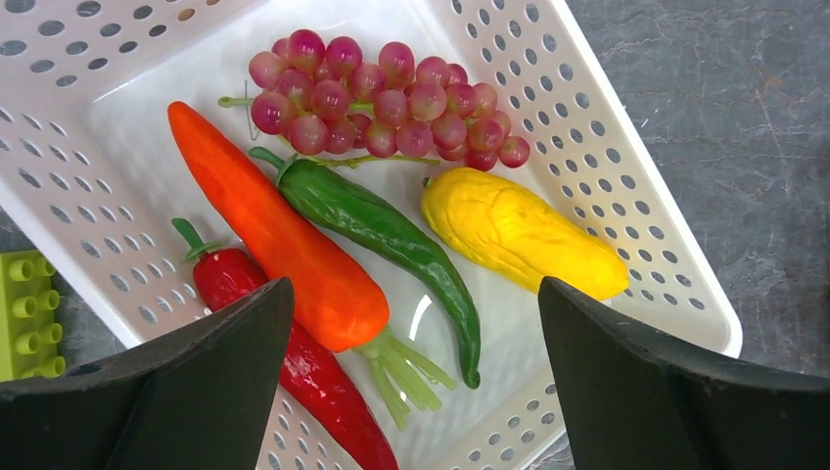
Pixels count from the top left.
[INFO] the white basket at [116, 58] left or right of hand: left
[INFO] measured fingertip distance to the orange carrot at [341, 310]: 0.065 meters
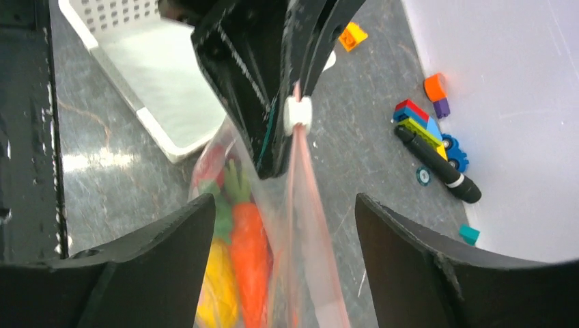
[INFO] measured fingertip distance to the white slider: 0.045 meters
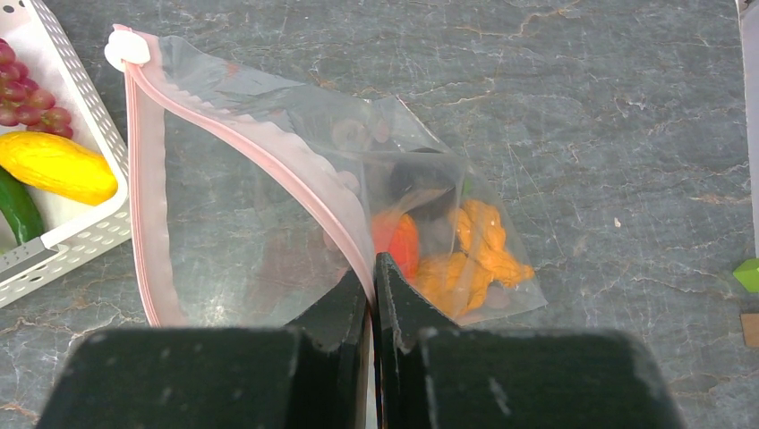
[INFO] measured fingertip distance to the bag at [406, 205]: 0.210 meters
